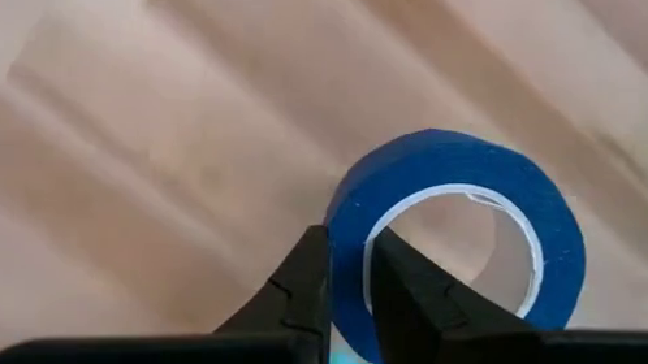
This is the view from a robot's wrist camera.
How far is the point at (168, 147) from the point at (363, 317), in centimetres? A rough figure will do. Don't use digits. nine centimetres
Which has the larger distance to the camera, the point at (8, 277) or the point at (575, 16)? the point at (8, 277)
For this image, determine the depth of the point at (24, 65). (Unit: centimetres) A rough figure will do. Don't use digits. fourteen centimetres
The point at (78, 141) and the point at (256, 111): distance, in centimetres? A rough figure will do. Don't use digits. six centimetres
Can you estimate how far the point at (8, 277) is from the point at (24, 65), in centimetres? A rough figure will do. Don't use digits. eight centimetres
How far away from the viewer does the point at (363, 317) sit, in centimetres? A rough figure will do. Don't use digits. ten centimetres
the depth at the point at (168, 147), in centimetres? A rough figure will do. Don't use digits. fourteen centimetres
